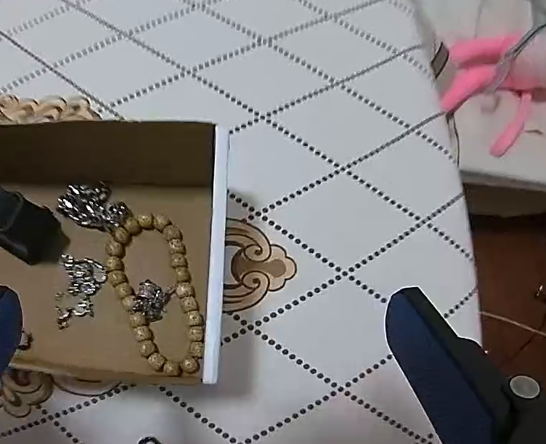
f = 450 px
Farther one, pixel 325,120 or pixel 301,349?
pixel 325,120
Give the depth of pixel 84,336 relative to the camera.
23.3cm
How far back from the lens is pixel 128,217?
25.3cm
